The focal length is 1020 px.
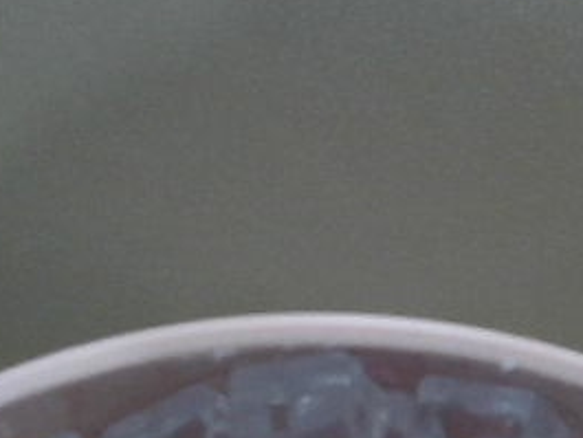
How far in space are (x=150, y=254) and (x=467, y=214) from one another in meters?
0.066

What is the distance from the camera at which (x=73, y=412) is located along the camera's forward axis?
0.529ft

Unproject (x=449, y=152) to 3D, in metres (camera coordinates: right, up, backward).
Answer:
(0.032, 0.013, -0.207)

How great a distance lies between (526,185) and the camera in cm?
20.7

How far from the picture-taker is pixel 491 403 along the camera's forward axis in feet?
0.534

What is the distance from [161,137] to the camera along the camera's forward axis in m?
0.211

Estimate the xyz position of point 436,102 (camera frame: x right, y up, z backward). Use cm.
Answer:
(2.9, 2.3, -20.7)

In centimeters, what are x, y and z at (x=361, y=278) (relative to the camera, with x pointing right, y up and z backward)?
(1.5, -1.2, -21.0)

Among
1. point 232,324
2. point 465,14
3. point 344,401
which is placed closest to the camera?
point 232,324

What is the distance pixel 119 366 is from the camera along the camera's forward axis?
0.375 ft

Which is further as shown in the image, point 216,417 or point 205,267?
point 205,267

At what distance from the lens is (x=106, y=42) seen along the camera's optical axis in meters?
0.211

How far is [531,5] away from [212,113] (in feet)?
0.221

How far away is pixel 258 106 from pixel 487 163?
4.8 cm

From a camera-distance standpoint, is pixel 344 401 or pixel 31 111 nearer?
pixel 344 401

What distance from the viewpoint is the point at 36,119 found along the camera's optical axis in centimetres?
21.2

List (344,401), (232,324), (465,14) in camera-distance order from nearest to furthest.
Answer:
1. (232,324)
2. (344,401)
3. (465,14)

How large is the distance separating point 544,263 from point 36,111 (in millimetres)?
108

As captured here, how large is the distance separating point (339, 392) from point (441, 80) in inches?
2.93

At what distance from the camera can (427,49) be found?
0.207 meters

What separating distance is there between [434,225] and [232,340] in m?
0.102

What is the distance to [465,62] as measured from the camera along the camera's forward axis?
0.206m

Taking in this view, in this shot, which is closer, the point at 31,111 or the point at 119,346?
the point at 119,346
